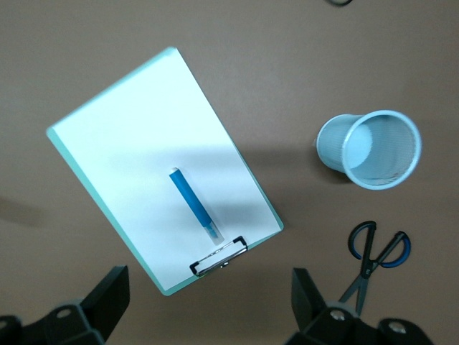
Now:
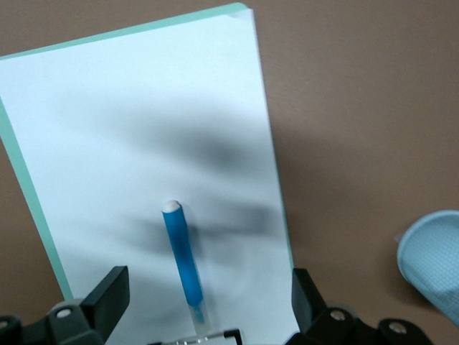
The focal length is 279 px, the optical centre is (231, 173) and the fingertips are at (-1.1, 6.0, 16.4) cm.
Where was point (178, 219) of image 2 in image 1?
[179, 176]
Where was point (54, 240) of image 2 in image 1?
[115, 217]
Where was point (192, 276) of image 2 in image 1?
[198, 207]
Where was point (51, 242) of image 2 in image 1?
[114, 219]
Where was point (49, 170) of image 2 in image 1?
[101, 176]
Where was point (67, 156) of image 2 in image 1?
[108, 163]
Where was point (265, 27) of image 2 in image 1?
[188, 55]
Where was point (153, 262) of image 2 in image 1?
[173, 208]
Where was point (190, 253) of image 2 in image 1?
[193, 193]
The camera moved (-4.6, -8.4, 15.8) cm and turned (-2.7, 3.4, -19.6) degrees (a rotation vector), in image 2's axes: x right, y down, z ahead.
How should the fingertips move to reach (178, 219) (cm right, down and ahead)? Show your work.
Same point in image 1: (179, 176)
Lens distortion: small
Corrected for the turn = (179, 176) rotated by (2.7, -3.4, 19.6) degrees = (166, 142)
Disparity in y = 142 - 219 = -77 px
Pixels from centre = 142 - 173 = -31 px
Depth = (focal length × move down - pixels from centre × move ahead) / disparity = (279 × (-8.4) - (-31) × 15.8) / (-77) = (-2343.6 - (-489.8)) / (-77) = -1853.8 / (-77) = 24.1 cm
Right of the camera = (x - centre x) × depth / focal length = (178 - 231) × 24.1 / 279 = -4.6 cm
Down from the camera = (y - centre y) × depth / focal length = (219 - 173) × 24.1 / 279 = 4.0 cm
Offset = (right, down, depth) - fingertips = (-4.6, 4.0, 24.1) - (-1.1, 6.0, 16.4) = (-3.5, -2.0, 7.7) cm
Between the fingers? no
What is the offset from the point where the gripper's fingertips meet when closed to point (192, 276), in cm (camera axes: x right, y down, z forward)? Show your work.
Same point in image 1: (198, 207)
Lens distortion: small
Corrected for the turn = (198, 207) rotated by (2.7, -3.4, 19.6) degrees = (174, 178)
Disparity in y = 178 - 276 = -98 px
Pixels from centre = 178 - 173 = 5 px
Depth = (focal length × move down - pixels from centre × move ahead) / disparity = (279 × (-8.4) - 5 × 15.8) / (-98) = (-2343.6 - 79) / (-98) = -2422.6 / (-98) = 24.7 cm
Right of the camera = (x - centre x) × depth / focal length = (192 - 231) × 24.7 / 279 = -3.5 cm
Down from the camera = (y - centre y) × depth / focal length = (276 - 173) × 24.7 / 279 = 9.1 cm
Offset = (right, down, depth) - fingertips = (-3.5, 9.1, 24.7) - (-1.1, 6.0, 16.4) = (-2.4, 3.1, 8.3) cm
Between the fingers? no
